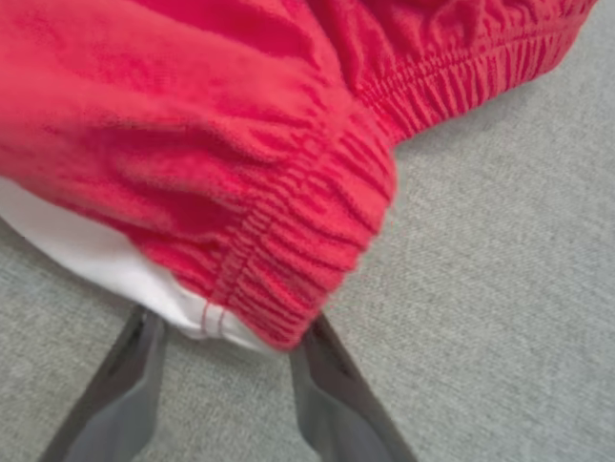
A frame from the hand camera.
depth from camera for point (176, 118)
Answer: That's 8.8 cm.
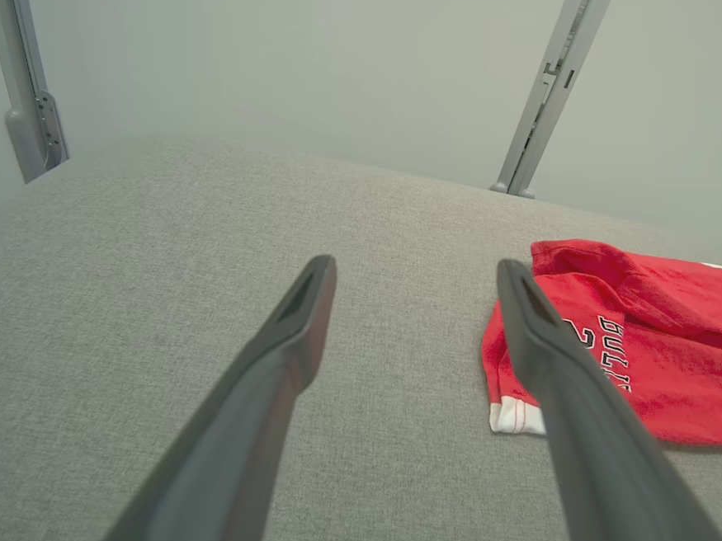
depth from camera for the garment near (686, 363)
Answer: That's 28.4 cm.
